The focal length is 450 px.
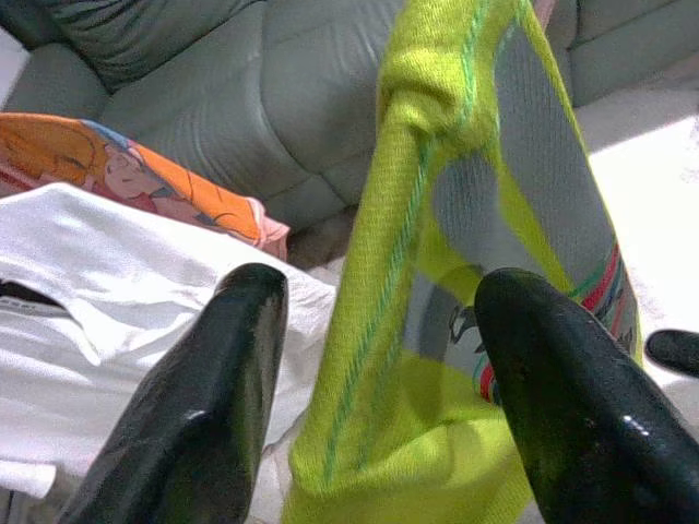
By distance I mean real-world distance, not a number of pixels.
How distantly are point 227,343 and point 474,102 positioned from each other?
0.202 feet

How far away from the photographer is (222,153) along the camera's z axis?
85.2cm

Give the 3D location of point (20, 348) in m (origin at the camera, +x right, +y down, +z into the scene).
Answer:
(-0.398, 0.105, 0.529)

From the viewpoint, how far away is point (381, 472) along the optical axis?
0.10 metres

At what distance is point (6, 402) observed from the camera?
54.3 cm

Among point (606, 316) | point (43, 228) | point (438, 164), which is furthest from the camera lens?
point (43, 228)

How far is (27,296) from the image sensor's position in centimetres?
52.1

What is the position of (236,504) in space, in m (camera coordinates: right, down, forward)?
(-0.018, 0.037, 0.067)

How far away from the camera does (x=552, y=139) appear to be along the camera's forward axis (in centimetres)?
11.6

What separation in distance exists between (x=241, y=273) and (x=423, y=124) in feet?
0.15

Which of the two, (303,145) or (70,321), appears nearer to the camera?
(70,321)

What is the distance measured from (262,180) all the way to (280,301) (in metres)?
0.82

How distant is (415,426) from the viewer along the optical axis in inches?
4.57

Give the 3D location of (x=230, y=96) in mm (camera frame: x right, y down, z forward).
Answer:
(-241, -326, 877)

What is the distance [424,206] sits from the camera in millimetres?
89

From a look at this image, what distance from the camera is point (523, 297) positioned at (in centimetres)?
8.2

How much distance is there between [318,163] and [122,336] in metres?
0.48

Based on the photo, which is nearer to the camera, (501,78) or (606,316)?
(501,78)

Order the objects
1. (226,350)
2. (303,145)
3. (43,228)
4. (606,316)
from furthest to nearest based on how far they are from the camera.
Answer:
(303,145)
(43,228)
(606,316)
(226,350)

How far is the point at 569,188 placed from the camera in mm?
133

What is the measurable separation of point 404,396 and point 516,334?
37 mm

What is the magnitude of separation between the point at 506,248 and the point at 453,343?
0.03m

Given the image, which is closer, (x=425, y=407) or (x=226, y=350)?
(x=226, y=350)
